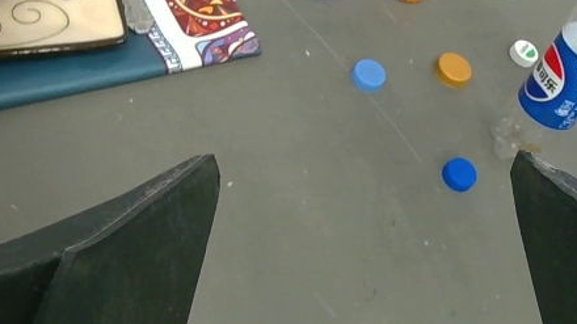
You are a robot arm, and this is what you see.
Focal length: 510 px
Please state how far the blue cap at (459, 172) has to travel left/right, up/down and forward/back, in directions relative to the camera, to get to the white cap at (523, 53). [mm] A rough figure will do. 101 mm to the right, then 122 mm up, then 130 mm forward
if the fingers only open to 55 mm, is the blue cap at (459, 172) too wide for them? Answer yes or no. no
